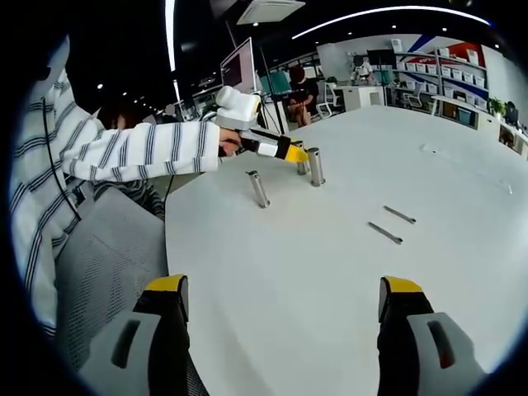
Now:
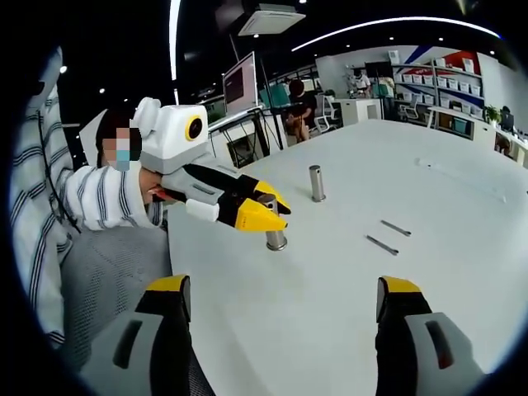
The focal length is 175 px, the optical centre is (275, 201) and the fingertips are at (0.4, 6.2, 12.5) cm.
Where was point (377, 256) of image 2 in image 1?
[379, 244]
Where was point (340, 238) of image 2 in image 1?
[340, 225]
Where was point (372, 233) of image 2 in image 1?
[374, 220]
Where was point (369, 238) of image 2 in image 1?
[371, 225]
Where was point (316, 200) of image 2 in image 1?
[315, 185]
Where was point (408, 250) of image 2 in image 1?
[412, 238]
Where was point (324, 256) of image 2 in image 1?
[324, 243]
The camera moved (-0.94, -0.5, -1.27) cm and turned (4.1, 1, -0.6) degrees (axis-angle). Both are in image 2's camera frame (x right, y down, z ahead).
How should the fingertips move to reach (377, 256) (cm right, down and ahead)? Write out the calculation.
Match in image 1: (379, 244)
Lens distortion: too large to triangulate
Depth ≈ 18.4 cm
Right of the camera ≈ 12.7 cm
Down from the camera ≈ 6.8 cm
From the fingertips = (right, down, depth) - fingertips = (12.7, 6.8, 18.4) - (0.4, 6.2, 12.5) = (12.3, 0.6, 5.9) cm
Between the fingers? no
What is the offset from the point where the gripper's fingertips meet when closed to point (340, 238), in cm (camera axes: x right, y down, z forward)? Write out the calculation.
Match in image 1: (340, 225)
Lens distortion: small
With the camera's turn undone = (340, 225) rotated by (-4.1, -1, 0.6) degrees = (337, 238)
Parallax in x = 337 - 340 = -3 px, too small to triangulate
Depth ≈ 22.7 cm
Right of the camera ≈ 9.0 cm
Down from the camera ≈ 5.1 cm
From the fingertips = (right, down, depth) - fingertips = (9.0, 5.1, 22.7) - (0.4, 6.2, 12.5) = (8.6, -1.1, 10.2) cm
Between the fingers? no
